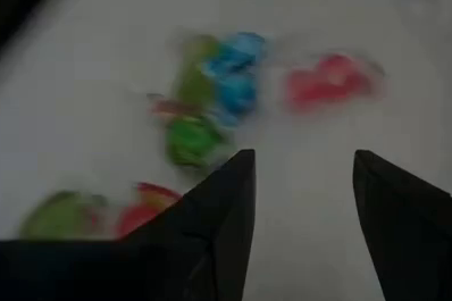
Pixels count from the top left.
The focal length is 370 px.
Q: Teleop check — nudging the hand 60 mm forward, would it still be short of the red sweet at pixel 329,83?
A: yes
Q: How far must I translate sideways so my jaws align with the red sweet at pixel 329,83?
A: right by 19 mm
